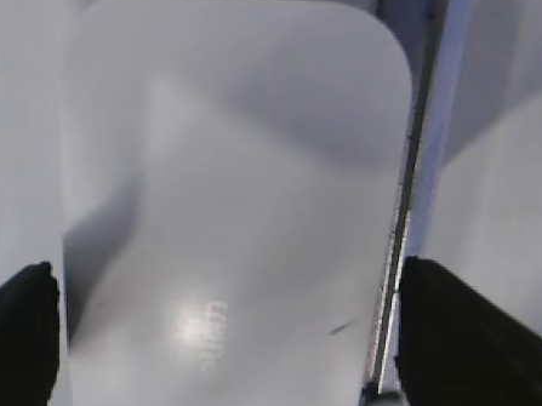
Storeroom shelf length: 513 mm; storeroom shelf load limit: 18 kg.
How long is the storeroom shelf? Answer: The storeroom shelf is 513 mm long.
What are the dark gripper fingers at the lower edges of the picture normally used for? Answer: They are used for grasping and holding objects.
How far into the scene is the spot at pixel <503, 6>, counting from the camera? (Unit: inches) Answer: 4.9
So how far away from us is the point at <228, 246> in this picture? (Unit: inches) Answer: 4.2
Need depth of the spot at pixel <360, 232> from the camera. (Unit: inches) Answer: 4.2
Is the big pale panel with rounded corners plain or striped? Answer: Plain
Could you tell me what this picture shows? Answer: It is a blurry close-up of a smooth, pale, round-cornered panel with a bright glare spot and faint lettering near the bottom, a dark strip to its right, and two dark gripper fingers at the lower edges.
